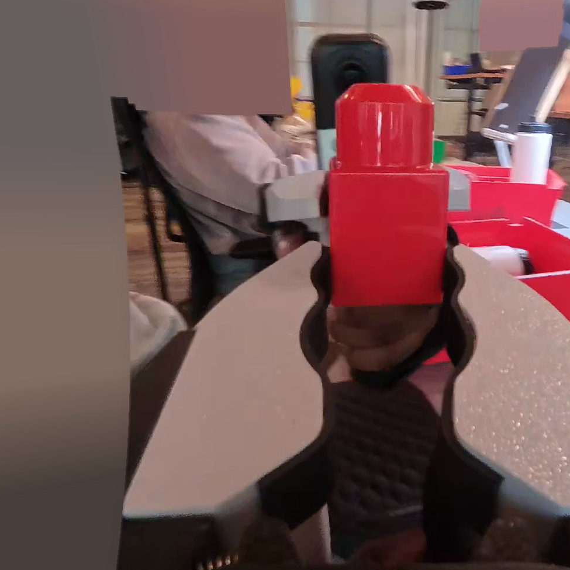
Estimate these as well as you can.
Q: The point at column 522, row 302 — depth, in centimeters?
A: Around 9.4 cm.
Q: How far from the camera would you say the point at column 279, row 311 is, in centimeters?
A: I'd estimate 10.1 cm.
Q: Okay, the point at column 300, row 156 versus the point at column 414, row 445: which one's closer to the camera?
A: The point at column 414, row 445, by the look of it.
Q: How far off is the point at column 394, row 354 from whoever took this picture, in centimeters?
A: It's 23.1 cm away.
